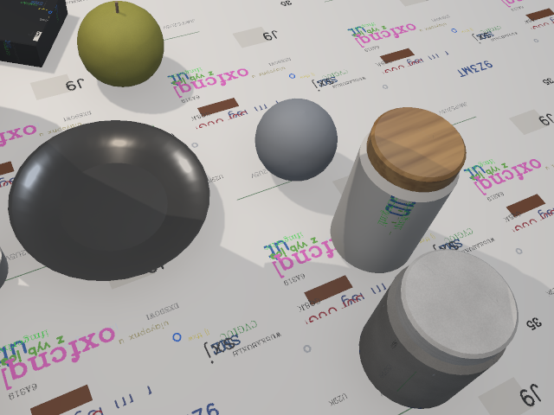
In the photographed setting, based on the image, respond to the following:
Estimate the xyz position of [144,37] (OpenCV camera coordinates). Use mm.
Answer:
(-110, -142, 488)

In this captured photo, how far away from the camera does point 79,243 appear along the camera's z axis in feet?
1.417

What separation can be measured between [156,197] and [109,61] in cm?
12.2

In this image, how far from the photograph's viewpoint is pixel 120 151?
479mm

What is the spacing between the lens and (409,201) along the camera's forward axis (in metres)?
0.371

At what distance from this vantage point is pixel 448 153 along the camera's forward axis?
0.370 metres

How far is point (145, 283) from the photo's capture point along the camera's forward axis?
0.426 metres

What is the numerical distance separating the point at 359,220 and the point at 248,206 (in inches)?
4.12

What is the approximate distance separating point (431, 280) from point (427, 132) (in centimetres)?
9.6

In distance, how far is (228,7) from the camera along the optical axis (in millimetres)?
613

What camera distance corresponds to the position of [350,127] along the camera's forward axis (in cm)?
53.8

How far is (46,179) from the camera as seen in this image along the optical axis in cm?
45.1

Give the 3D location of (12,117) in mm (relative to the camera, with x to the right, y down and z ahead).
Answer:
(-226, -77, 496)

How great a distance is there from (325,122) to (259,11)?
8.66 inches

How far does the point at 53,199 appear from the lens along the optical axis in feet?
1.469

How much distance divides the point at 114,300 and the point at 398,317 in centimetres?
19.9

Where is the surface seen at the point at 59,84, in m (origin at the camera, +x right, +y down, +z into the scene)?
(-0.196, -0.111, 0.523)
